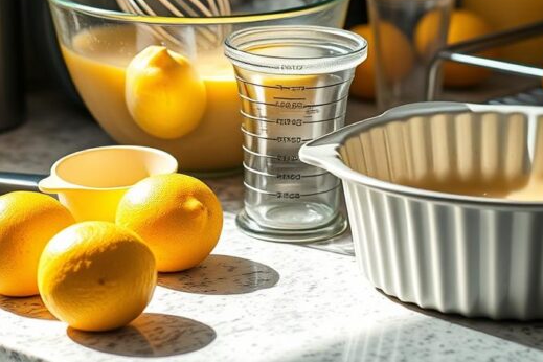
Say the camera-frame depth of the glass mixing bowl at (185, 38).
I'd estimate 1478 mm.
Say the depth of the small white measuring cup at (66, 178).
I'd estimate 1380 mm.
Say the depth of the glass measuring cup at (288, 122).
I'd estimate 1390 mm.
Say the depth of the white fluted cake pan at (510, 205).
I'd estimate 1223 mm.
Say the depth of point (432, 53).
I'd estimate 1669 mm.
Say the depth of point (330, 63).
I'd estimate 1367 mm.
